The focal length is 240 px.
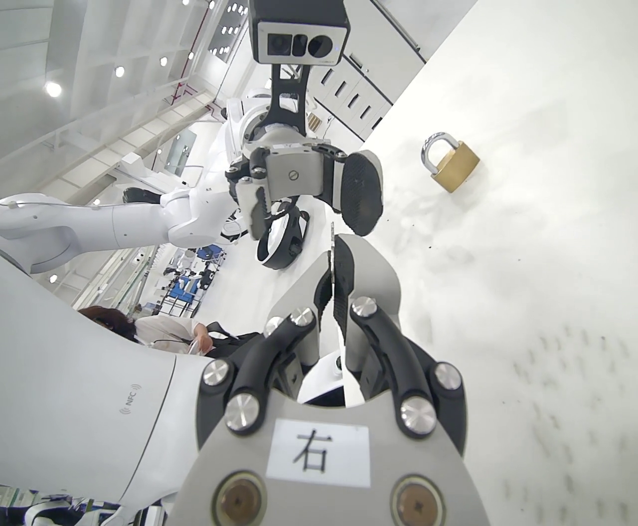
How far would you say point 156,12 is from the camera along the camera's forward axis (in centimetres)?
349.0

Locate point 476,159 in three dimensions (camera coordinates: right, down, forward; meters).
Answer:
(0.161, -0.094, 0.241)

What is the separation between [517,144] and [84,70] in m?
5.103

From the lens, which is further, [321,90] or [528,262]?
[321,90]

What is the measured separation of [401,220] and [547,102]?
0.583 ft

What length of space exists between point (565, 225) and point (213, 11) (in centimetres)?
654.6

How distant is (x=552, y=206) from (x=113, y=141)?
6.021 m

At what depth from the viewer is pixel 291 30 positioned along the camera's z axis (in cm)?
14.9

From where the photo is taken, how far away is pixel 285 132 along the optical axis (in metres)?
0.220

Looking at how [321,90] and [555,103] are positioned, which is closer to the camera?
[555,103]

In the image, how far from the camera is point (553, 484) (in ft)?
0.337

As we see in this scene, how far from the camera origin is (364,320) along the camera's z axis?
0.078m

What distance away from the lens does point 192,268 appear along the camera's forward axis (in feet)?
15.509

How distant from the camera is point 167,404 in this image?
0.318 meters

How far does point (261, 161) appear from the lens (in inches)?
7.17

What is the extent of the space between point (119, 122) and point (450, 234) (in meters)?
5.998

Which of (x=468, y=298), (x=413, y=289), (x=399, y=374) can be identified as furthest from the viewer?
(x=413, y=289)

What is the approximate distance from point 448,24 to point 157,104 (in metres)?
5.512

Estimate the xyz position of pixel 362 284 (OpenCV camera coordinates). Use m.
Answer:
(0.016, 0.013, 0.093)

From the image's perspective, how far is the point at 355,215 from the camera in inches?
7.13

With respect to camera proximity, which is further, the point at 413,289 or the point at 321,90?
the point at 321,90

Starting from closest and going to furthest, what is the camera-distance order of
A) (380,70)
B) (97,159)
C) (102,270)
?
(380,70), (97,159), (102,270)

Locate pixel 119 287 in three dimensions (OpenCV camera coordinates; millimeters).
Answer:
(-3822, 705, 4259)
